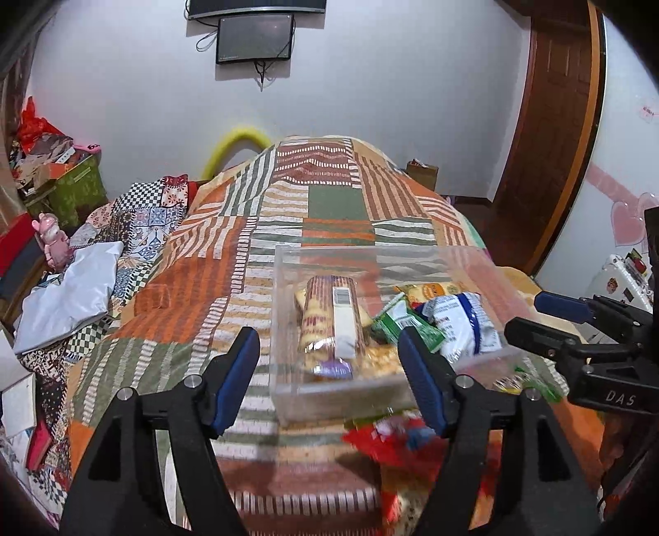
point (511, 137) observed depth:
1.57 metres
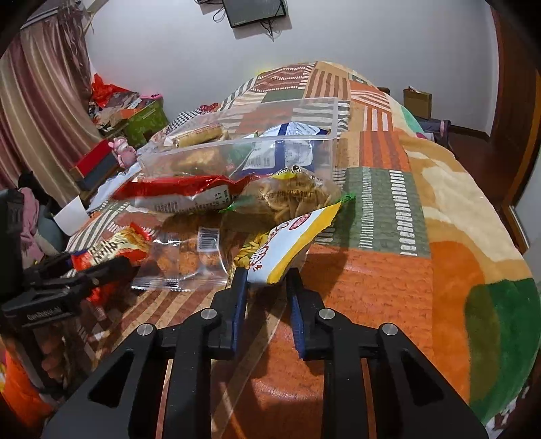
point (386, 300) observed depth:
0.11 metres
